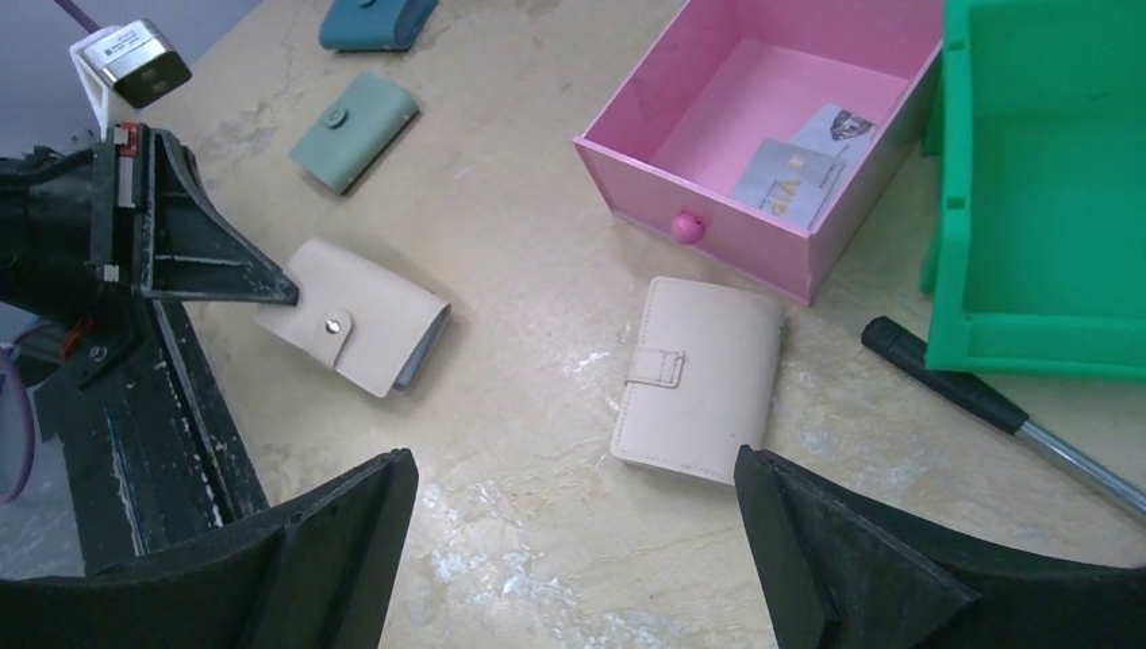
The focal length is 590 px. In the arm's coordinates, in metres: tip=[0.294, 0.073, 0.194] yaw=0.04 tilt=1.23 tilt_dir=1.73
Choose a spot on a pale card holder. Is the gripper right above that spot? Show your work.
Pale card holder: pixel (706, 354)
Spot straight below the gripper: (695, 554)
Error right in the picture ≈ 0.021 m
Error up in the picture ≈ 0.095 m
Picture right, in the arm's axes = (cos(yaw), sin(yaw)) = (cos(0.04), sin(0.04)) = (0.999, 0.040)
Picture up, in the arm's axes = (-sin(yaw), cos(yaw)) = (-0.040, 0.999)
Move = error right * picture right + error up * picture up = 0.021 * (0.999, 0.040) + 0.095 * (-0.040, 0.999) = (0.017, 0.096) m
Target = tip + move = (0.294, 0.073) + (0.017, 0.096) = (0.311, 0.169) m
Length of the move = sqrt(0.017^2 + 0.096^2) = 0.097 m
Lined up (within 0.02 m)? 0.097 >= 0.02, so no
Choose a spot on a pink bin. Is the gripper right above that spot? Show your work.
Pink bin: pixel (750, 61)
Spot straight below the gripper: (695, 554)
Error right in the picture ≈ 0.075 m
Error up in the picture ≈ 0.321 m
Picture right, in the arm's axes = (cos(yaw), sin(yaw)) = (cos(0.04), sin(0.04)) = (0.999, 0.040)
Picture up, in the arm's axes = (-sin(yaw), cos(yaw)) = (-0.040, 0.999)
Move = error right * picture right + error up * picture up = 0.075 * (0.999, 0.040) + 0.321 * (-0.040, 0.999) = (0.062, 0.324) m
Target = tip + move = (0.294, 0.073) + (0.062, 0.324) = (0.356, 0.397) m
Length of the move = sqrt(0.062^2 + 0.324^2) = 0.330 m
Lined up (within 0.02 m)? 0.330 >= 0.02, so no
